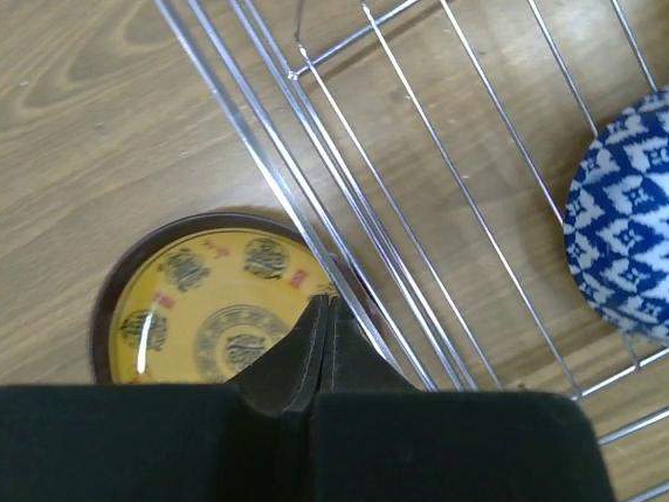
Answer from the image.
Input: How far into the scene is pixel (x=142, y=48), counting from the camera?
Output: 0.226 m.
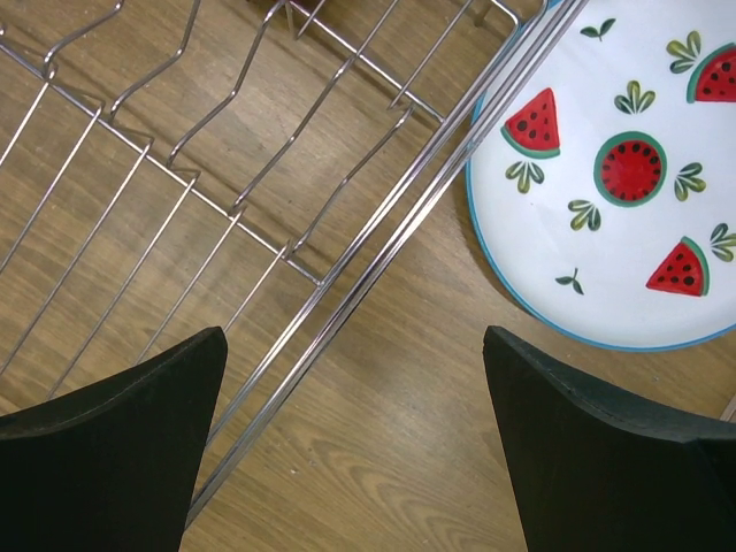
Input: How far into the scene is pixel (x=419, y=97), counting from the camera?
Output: 0.258 m.
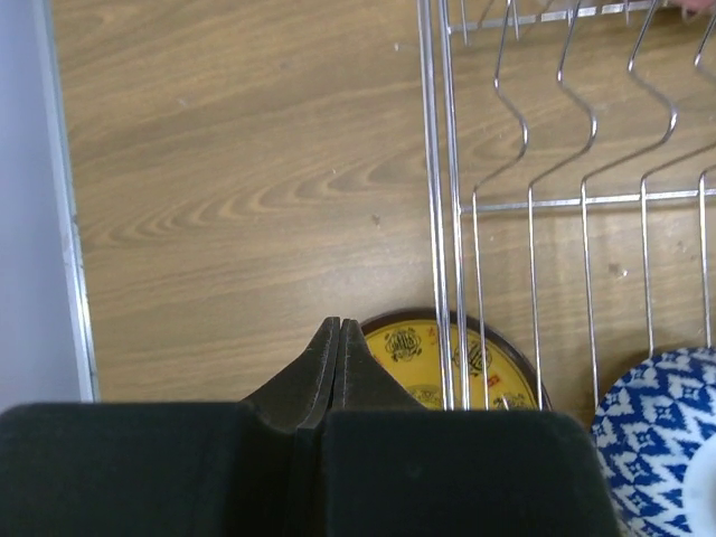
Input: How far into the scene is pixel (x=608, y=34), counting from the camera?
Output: 0.270 m.
